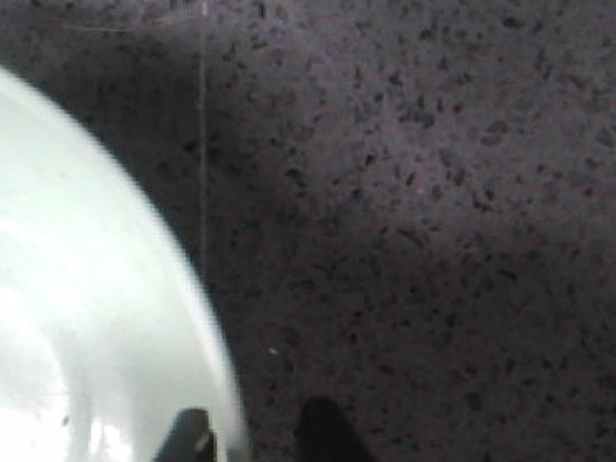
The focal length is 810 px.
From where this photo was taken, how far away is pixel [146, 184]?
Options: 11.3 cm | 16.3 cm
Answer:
16.3 cm
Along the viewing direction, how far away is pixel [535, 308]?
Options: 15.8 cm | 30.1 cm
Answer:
15.8 cm
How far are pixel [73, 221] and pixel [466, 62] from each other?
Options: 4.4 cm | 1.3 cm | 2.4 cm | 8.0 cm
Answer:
8.0 cm
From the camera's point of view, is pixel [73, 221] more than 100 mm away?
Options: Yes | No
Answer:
Yes
